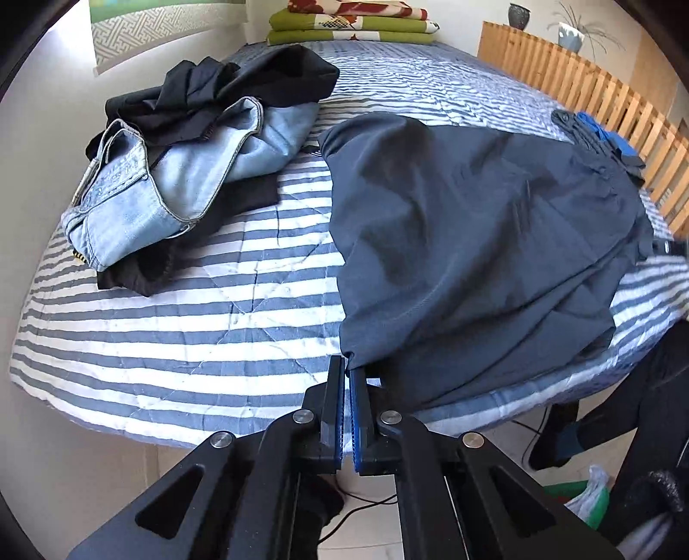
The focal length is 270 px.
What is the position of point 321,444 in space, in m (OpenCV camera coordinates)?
(-0.006, 0.045, 0.068)

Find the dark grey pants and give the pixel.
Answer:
(474, 241)

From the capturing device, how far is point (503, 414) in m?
0.133

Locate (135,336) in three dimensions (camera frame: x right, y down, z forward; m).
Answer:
(-0.170, 0.040, 0.168)

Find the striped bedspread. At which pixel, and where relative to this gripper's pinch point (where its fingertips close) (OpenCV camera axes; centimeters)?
[172,328], offset (-12.8, -0.4, 4.1)

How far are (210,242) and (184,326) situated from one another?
0.079 meters

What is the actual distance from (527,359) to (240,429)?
0.610ft

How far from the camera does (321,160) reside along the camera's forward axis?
25.8 centimetres

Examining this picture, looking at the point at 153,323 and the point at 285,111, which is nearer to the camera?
the point at 153,323

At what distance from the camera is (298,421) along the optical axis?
73 millimetres

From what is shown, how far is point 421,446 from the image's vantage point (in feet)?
0.197

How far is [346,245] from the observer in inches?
6.82

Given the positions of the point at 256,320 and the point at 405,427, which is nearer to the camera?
the point at 405,427

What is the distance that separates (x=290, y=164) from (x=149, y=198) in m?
0.150

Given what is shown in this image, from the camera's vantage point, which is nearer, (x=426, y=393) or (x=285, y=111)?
(x=426, y=393)

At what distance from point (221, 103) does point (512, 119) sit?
0.586m

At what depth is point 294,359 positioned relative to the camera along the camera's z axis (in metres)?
0.156

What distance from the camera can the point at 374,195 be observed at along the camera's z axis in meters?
0.183

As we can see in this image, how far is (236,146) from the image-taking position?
213mm
